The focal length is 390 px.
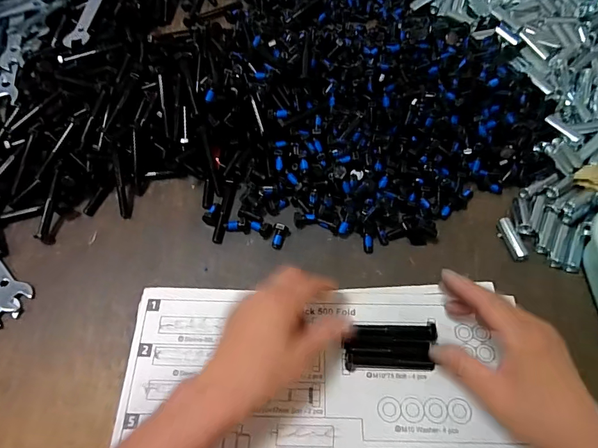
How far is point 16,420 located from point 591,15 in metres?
0.883

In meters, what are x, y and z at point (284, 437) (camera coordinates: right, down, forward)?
(-0.012, 0.184, 0.333)

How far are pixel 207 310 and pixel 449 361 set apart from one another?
22.5 centimetres

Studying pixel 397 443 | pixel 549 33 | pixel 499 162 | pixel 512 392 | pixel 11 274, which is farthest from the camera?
pixel 549 33

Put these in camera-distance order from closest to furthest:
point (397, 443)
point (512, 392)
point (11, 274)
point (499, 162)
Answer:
point (512, 392), point (397, 443), point (11, 274), point (499, 162)

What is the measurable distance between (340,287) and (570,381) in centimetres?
20.4

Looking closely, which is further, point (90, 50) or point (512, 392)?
point (90, 50)

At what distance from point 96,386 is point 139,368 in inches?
2.13

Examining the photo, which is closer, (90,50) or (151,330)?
(151,330)

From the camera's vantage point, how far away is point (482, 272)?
42.1cm

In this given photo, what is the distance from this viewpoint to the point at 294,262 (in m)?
0.422

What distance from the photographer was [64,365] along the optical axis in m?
0.381

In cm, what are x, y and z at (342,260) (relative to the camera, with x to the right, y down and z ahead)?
(4.7, 4.0, 42.4)

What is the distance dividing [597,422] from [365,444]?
169mm

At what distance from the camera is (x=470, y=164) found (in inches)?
18.34

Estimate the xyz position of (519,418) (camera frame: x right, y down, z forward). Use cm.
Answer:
(15.9, 14.0, 27.8)

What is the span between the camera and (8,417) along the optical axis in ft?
1.172

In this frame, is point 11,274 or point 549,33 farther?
point 549,33

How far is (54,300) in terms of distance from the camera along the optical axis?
413 mm

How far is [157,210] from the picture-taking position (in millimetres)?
461

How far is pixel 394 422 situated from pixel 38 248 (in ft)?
1.363

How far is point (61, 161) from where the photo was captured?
449mm

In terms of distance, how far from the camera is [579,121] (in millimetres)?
497
